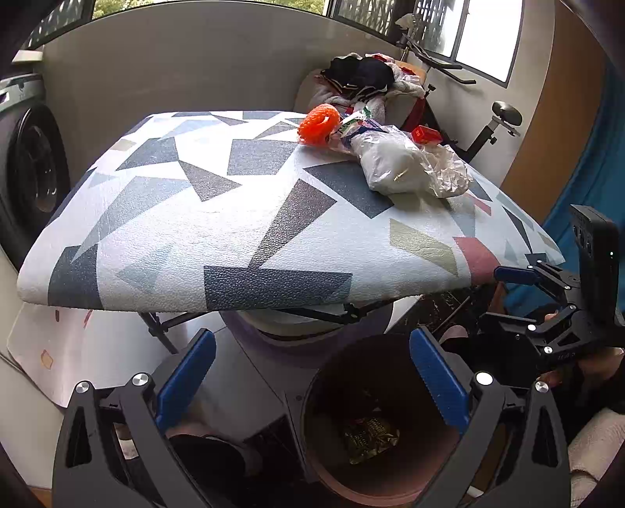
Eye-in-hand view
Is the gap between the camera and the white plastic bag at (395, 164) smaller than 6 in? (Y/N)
N.

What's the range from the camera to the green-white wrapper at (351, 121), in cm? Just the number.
31.2

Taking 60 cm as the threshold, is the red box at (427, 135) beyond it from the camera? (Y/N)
N.

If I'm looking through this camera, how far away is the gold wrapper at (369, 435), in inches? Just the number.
15.0

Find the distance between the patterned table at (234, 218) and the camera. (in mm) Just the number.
221

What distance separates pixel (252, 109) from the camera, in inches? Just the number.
43.3

